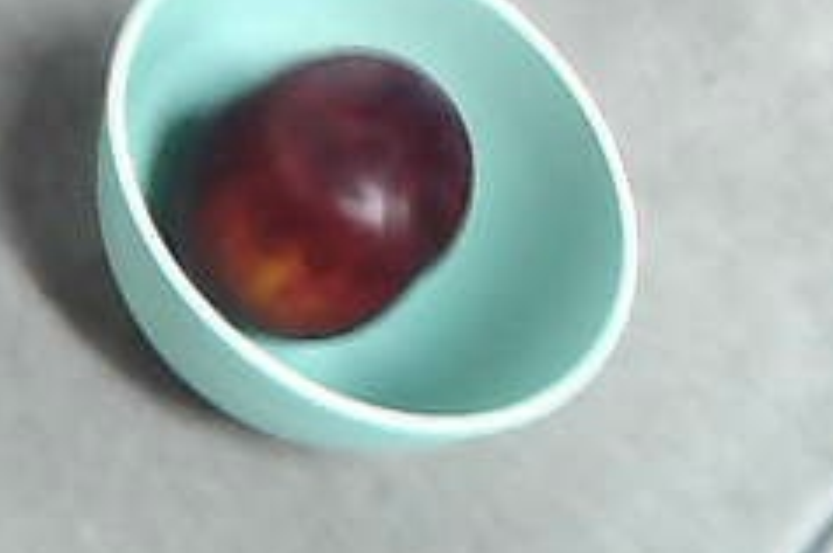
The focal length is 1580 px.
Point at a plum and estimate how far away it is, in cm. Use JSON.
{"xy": [334, 190], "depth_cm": 32.3}
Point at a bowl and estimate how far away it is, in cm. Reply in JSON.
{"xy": [533, 362], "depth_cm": 34.1}
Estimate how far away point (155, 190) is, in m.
0.36
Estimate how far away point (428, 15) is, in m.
0.37
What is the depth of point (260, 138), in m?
0.33
